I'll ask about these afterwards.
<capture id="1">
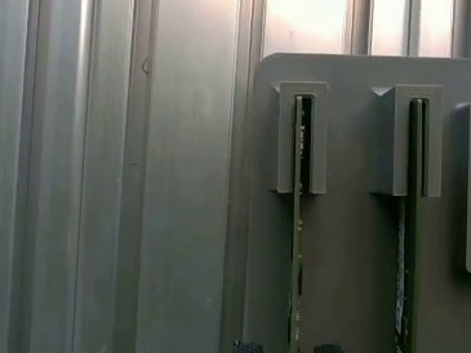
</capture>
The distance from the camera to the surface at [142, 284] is 189 mm.
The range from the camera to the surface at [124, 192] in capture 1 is 190 mm.
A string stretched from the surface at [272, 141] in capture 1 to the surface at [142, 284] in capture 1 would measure 71 mm.
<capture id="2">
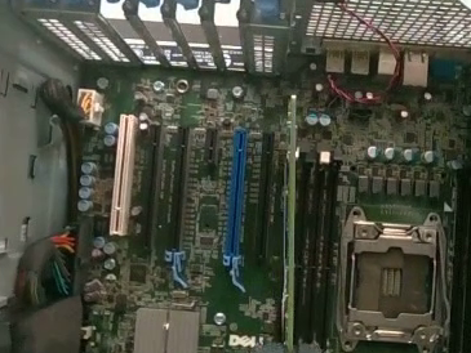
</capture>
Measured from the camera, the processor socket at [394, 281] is 358 mm away.
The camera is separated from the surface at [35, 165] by 324 mm.
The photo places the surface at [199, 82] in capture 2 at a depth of 377 mm.
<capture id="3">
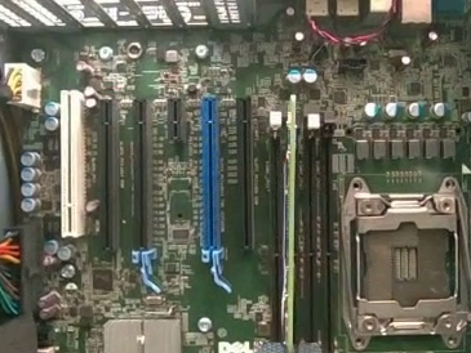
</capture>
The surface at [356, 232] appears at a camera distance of 298 mm.
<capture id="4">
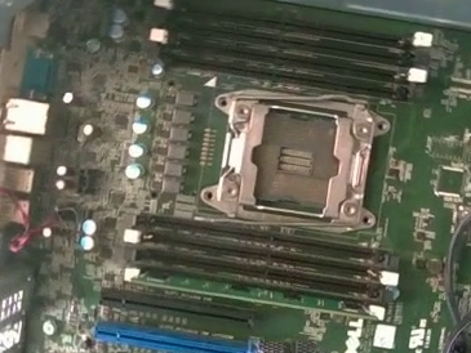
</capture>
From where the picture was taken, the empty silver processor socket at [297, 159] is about 298 mm away.
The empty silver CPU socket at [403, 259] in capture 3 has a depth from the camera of 298 mm.
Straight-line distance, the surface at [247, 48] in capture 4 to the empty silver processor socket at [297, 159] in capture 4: 72 mm.
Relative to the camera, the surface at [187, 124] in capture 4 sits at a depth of 299 mm.
